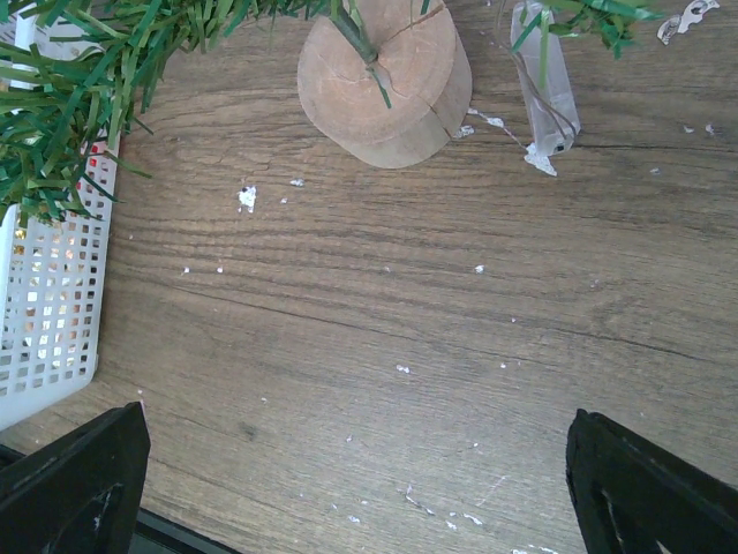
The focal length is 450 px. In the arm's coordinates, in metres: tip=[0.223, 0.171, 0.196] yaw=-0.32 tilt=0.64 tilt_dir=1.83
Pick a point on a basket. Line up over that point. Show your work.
Basket: at (52, 266)
Spot straight below the gripper: (492, 361)
Error right in the image ≈ -0.301 m
Error up in the image ≈ 0.063 m
Image right, in the arm's axes = (cos(yaw), sin(yaw)) = (cos(-0.32), sin(-0.32)) = (0.949, -0.315)
Image up, in the arm's axes = (-sin(yaw), cos(yaw)) = (0.315, 0.949)
Move = error right * image right + error up * image up = -0.301 * (0.949, -0.315) + 0.063 * (0.315, 0.949) = (-0.266, 0.155) m
Target = tip + move = (0.223, 0.171) + (-0.266, 0.155) = (-0.043, 0.326) m
Length of the move = sqrt((-0.266)^2 + 0.155^2) = 0.308 m
Lined up before the move (within 0.02 m)? 0.308 >= 0.02, so no
